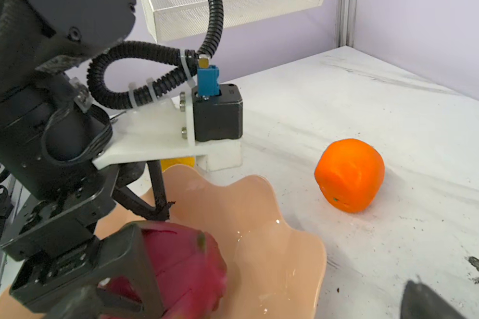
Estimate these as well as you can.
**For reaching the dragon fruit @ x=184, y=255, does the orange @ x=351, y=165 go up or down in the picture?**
Down.

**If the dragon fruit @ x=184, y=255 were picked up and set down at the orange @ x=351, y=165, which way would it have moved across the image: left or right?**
Right.

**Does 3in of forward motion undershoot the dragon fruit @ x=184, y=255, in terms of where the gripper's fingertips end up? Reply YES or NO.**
YES.

